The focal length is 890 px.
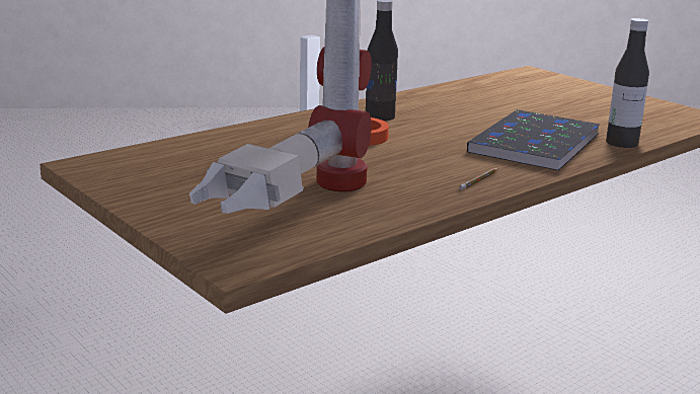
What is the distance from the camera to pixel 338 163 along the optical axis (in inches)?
54.92

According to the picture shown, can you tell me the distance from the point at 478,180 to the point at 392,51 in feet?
1.26

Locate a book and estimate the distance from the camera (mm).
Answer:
(534, 139), 1608 mm

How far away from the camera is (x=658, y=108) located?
189.3 centimetres

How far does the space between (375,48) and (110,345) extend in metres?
1.11

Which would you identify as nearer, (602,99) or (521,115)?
(521,115)

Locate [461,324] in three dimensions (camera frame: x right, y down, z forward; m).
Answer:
(0.304, 0.348, 2.439)

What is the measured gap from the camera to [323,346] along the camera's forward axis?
91.14 inches

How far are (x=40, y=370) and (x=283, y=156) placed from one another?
1401 mm

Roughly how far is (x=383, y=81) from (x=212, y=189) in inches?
29.63

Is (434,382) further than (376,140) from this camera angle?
Yes

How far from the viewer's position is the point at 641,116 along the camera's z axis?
162.9 cm

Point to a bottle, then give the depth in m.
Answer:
(629, 90), 1.601 m

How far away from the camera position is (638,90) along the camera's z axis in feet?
5.25

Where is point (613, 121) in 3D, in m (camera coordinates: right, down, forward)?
(0.486, -0.140, 1.638)

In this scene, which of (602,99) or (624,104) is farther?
(602,99)

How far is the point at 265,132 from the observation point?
5.477ft

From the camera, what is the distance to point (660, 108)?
189.3 cm

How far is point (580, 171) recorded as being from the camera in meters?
1.51
